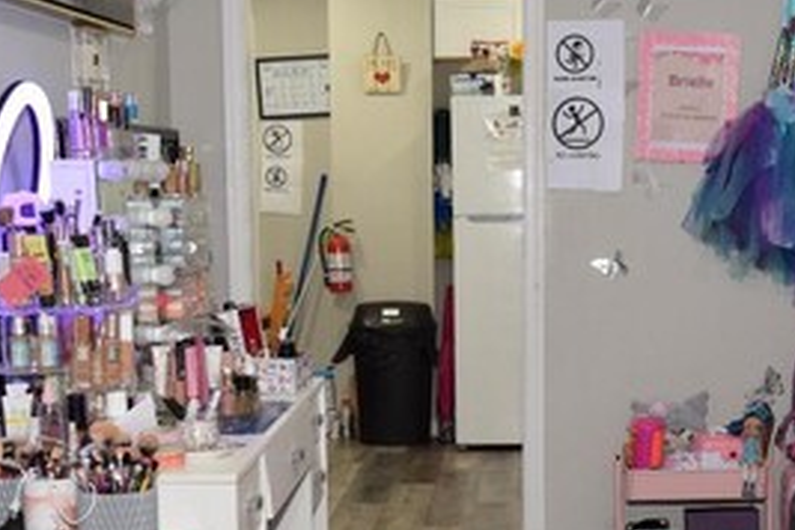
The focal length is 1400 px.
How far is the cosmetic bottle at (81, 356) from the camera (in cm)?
265.2
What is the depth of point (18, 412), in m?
2.502
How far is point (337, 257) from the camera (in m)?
6.885
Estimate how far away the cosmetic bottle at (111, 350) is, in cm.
271.3
